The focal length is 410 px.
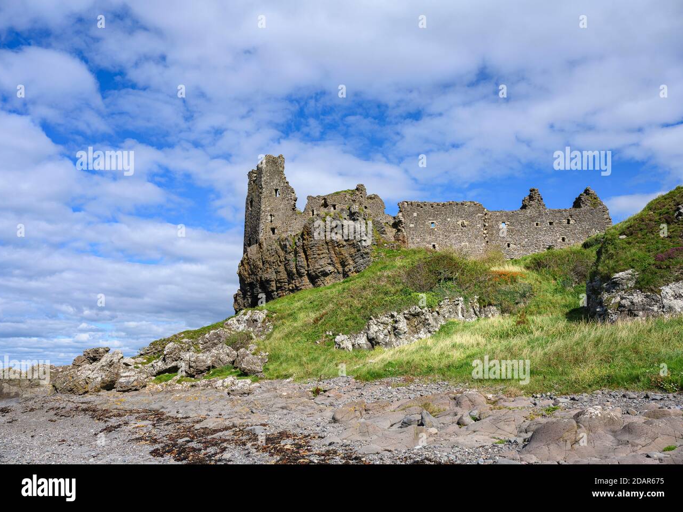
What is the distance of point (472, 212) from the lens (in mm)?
44392

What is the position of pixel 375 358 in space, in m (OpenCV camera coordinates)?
(1.86, 5.63, 22.88)

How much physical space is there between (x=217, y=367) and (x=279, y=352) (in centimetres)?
373

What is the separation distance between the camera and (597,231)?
42.5 metres

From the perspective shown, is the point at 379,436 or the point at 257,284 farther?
the point at 257,284

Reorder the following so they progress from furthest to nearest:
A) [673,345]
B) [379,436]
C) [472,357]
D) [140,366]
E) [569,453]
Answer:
[140,366] → [472,357] → [673,345] → [379,436] → [569,453]

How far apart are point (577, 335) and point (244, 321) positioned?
73.9 ft

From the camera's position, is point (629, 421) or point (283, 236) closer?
point (629, 421)

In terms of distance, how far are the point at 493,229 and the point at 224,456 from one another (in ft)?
132

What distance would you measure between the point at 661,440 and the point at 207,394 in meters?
17.4

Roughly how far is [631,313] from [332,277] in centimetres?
2464

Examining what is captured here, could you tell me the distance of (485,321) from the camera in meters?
25.7

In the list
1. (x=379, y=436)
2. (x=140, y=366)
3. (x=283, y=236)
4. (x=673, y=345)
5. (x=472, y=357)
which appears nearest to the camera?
(x=379, y=436)

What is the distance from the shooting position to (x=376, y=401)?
14535 mm

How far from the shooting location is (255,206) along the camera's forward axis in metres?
44.3

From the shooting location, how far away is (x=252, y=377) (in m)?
22.3

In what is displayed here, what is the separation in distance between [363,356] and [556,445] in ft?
54.2

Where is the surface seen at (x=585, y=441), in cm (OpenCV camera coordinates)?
(471, 359, 801)

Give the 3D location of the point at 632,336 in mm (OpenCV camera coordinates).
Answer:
(10750, 2979, 15293)

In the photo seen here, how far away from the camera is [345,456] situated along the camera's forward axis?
9.16 meters

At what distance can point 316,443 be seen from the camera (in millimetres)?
10369

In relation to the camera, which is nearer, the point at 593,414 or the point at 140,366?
the point at 593,414

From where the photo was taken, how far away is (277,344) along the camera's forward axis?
26998 mm
